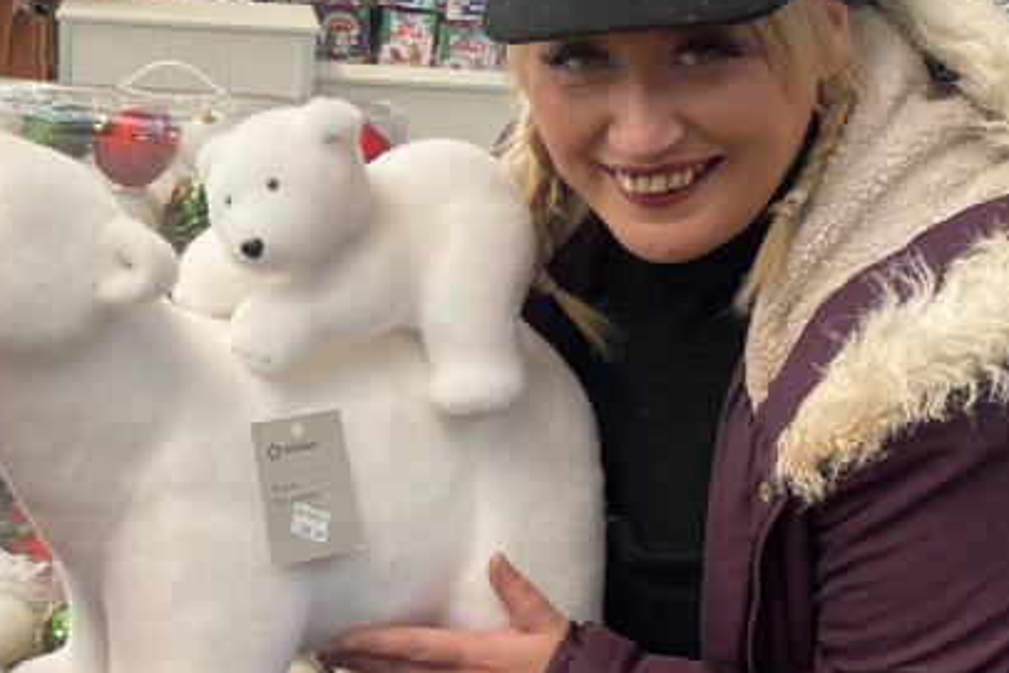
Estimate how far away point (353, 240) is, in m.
1.383
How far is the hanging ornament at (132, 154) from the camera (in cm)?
201.0
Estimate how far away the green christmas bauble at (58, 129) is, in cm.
201.6
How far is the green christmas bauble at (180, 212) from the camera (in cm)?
196.8
